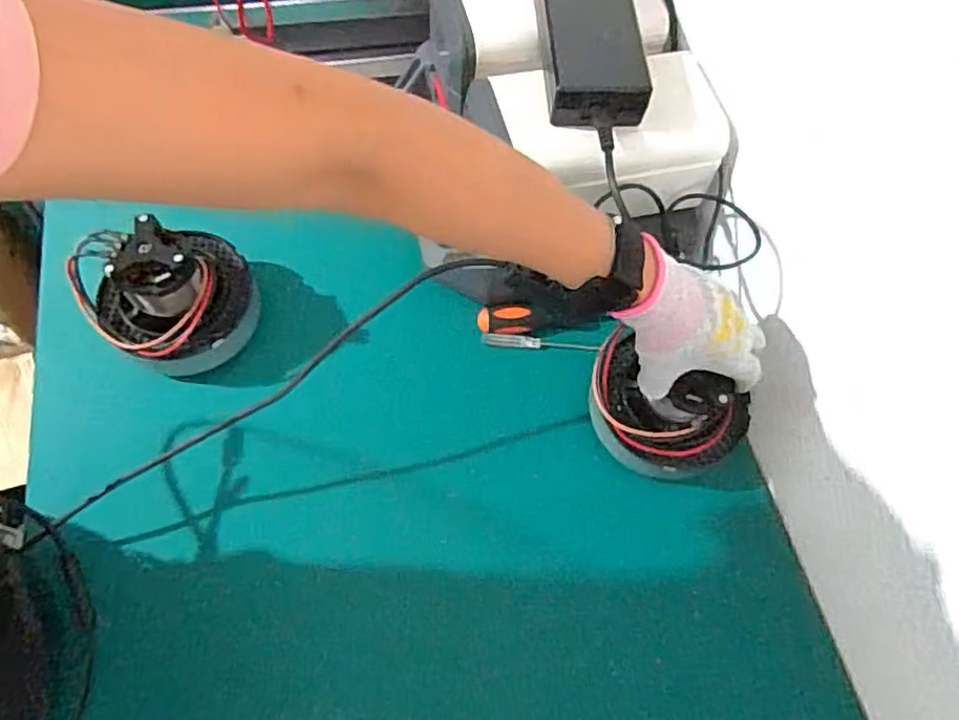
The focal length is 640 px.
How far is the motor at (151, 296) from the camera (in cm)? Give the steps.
Opposite edges: (72, 293), (260, 293)
Actual size ≈ 15.6 cm
Apparent size = 260 - 72 = 188 px
Depth = focal length · actual size / apparent size = 640 · 15.6 / 188 = 53.1 cm
